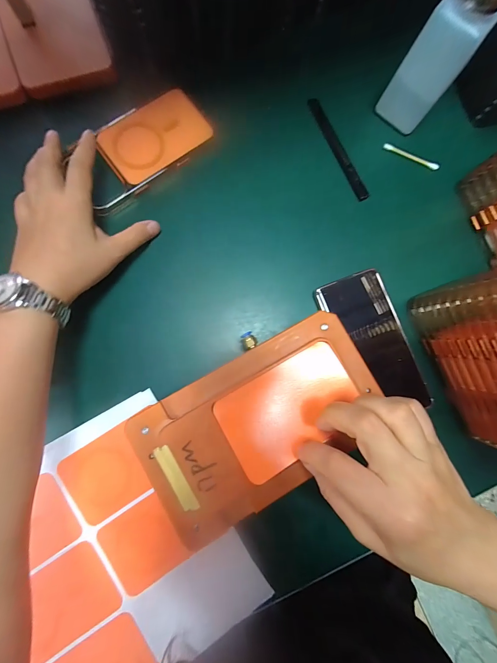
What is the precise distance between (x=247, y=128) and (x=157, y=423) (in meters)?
0.43

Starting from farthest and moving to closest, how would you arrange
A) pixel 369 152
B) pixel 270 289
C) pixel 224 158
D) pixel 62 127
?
1. pixel 270 289
2. pixel 224 158
3. pixel 369 152
4. pixel 62 127

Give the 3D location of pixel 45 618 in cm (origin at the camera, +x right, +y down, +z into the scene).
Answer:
(-19.2, 27.1, 26.3)

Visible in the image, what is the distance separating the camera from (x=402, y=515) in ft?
0.50

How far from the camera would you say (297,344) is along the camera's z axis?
0.781 ft

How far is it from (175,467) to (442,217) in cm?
39.6

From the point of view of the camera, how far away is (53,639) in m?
0.26

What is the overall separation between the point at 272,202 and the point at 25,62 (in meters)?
0.33

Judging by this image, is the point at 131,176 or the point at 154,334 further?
the point at 154,334

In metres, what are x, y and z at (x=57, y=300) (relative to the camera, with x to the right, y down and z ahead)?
(-0.154, -0.025, 0.224)

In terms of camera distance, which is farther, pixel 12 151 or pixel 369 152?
pixel 369 152

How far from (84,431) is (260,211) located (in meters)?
0.40

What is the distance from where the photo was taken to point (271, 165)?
1.413ft

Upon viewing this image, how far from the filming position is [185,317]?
46.1 cm

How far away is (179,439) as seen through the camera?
8.51 inches

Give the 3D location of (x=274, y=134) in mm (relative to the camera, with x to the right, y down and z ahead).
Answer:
(38, -294, 415)

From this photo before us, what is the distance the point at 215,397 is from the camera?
0.22 m

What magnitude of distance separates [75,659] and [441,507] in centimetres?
34.2

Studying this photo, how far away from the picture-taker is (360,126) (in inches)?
14.72

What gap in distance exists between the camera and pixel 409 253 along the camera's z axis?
378mm

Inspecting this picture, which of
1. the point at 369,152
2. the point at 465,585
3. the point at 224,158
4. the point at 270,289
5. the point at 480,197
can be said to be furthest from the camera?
the point at 270,289

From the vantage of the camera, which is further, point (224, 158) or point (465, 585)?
point (224, 158)

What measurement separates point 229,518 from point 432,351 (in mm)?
261
